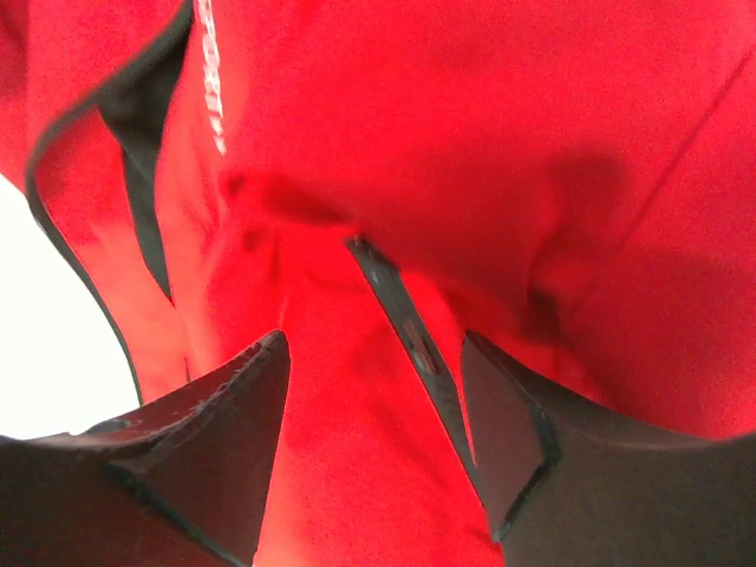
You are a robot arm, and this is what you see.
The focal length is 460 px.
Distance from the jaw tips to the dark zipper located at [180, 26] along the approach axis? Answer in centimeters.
About 12.8 centimeters
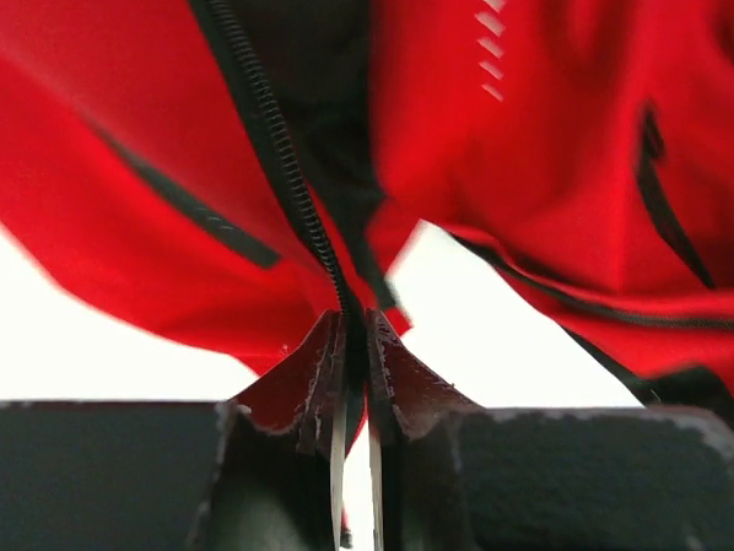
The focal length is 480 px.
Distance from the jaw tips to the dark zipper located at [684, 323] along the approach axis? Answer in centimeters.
About 3.0 centimeters
